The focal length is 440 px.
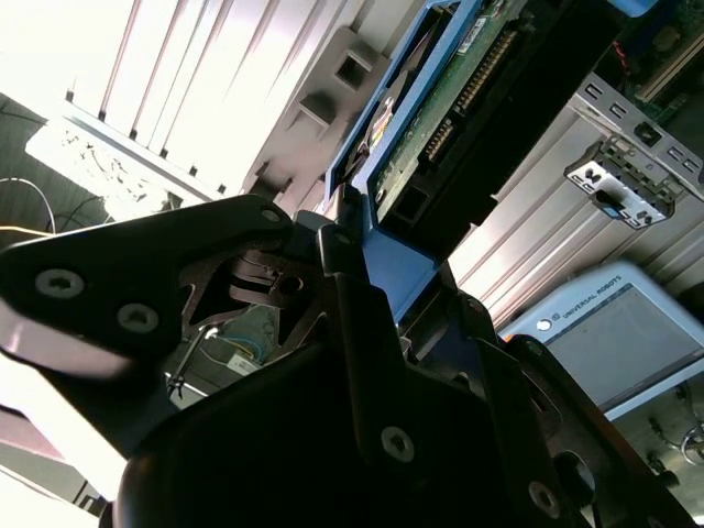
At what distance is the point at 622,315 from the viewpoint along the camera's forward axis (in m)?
0.533

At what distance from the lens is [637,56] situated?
0.399 m

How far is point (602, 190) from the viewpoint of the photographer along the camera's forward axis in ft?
1.179

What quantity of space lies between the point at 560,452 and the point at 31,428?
0.115 meters

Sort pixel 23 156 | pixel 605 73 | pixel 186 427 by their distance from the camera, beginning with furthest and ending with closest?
pixel 23 156 → pixel 605 73 → pixel 186 427

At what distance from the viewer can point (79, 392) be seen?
0.065 meters

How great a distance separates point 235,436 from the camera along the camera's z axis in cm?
6.4

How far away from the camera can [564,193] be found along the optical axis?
0.498m

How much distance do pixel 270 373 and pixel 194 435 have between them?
1.8cm

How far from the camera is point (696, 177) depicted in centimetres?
30.3

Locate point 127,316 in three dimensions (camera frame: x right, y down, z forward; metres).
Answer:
(-0.036, 0.009, 0.069)

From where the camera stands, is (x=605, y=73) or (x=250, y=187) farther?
(x=250, y=187)

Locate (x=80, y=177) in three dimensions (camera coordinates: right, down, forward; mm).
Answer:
(-933, -292, 1491)

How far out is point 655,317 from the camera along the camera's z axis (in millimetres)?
529

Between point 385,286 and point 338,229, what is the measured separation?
25 mm

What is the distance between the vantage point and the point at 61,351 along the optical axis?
6.3cm

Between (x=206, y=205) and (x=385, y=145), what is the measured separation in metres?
0.083

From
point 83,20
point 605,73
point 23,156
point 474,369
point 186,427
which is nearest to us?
point 186,427

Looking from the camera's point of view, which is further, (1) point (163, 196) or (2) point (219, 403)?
(1) point (163, 196)

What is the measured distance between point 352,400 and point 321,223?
0.069 metres

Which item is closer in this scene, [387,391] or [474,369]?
[387,391]

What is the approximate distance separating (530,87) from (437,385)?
7.8 cm

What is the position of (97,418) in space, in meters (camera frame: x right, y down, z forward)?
(-0.037, 0.023, 0.063)
